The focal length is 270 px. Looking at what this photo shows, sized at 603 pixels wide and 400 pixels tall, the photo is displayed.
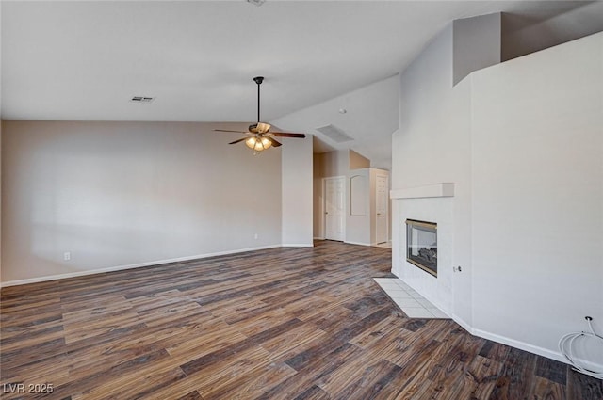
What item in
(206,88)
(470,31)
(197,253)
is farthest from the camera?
(197,253)

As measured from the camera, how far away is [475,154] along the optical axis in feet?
8.75

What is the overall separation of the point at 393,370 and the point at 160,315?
103 inches

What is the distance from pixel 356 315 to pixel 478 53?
3.20 meters

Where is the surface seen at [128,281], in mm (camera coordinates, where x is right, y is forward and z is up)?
(-2883, 4551, -1367)

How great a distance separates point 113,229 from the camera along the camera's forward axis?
5242 mm

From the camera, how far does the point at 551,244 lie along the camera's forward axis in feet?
7.42

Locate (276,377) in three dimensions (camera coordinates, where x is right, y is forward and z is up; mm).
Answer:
(-190, 2076, -1355)

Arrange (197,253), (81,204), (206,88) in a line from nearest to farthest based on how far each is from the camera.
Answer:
(206,88) < (81,204) < (197,253)

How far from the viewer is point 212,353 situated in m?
2.42

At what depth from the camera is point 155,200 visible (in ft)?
18.7

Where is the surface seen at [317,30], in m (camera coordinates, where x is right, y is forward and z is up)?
(0.17, 2.85, 1.77)

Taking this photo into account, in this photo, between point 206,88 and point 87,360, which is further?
point 206,88

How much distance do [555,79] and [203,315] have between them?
4.11m

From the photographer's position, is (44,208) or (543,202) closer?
(543,202)

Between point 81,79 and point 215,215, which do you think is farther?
point 215,215

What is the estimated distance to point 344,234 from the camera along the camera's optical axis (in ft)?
28.3

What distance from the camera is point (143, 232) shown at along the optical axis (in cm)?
557

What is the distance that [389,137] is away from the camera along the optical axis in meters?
6.72

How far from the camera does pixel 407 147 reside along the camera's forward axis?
4.19 m

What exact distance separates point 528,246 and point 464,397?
4.53ft

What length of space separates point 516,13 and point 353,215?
6.05m

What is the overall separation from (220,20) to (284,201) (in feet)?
17.8
